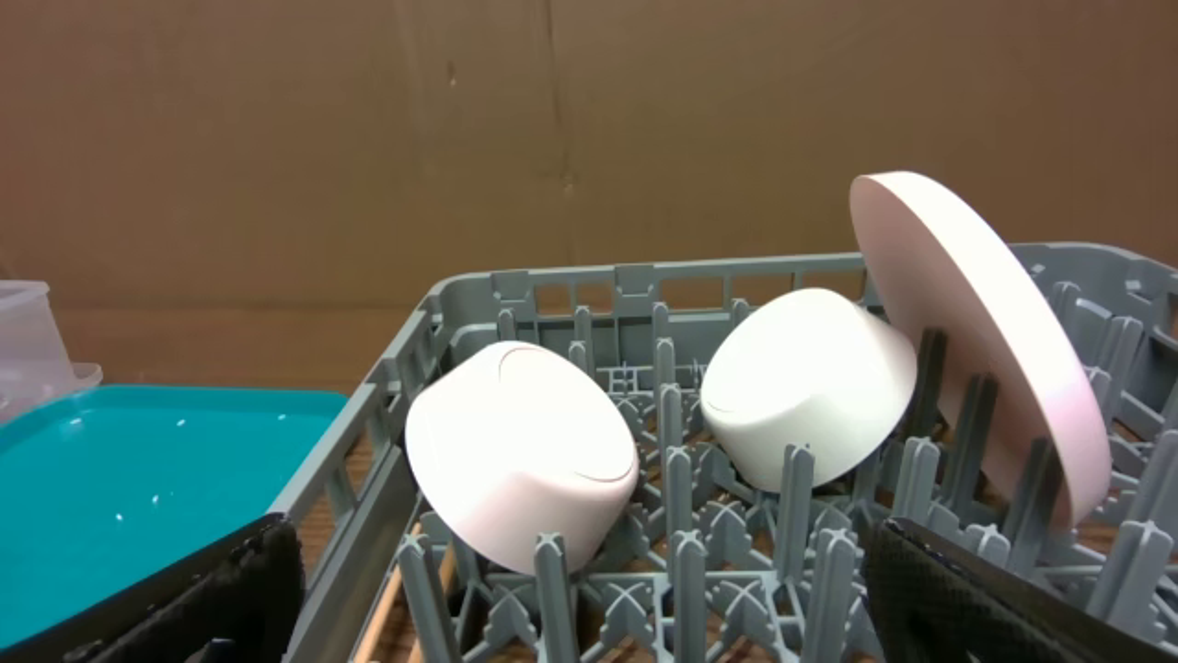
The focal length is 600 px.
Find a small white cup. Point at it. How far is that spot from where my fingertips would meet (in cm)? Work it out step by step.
Where the fingertips would meet: pixel (582, 548), depth ≈ 9.5 cm
Small white cup: pixel (807, 387), depth ≈ 28.2 cm
Ahead = object depth - fingertip depth = 28.2 - 9.5 = 18.7 cm
Right of the fingertips ≈ 10.6 cm
Down from the fingertips ≈ -0.7 cm
Total distance = sqrt(ahead^2 + right^2 + down^2) = sqrt(18.7^2 + 10.6^2 + (-0.7)^2) = 21.5 cm
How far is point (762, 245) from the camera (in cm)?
57.0
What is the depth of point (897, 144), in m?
0.512
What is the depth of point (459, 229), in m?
0.622
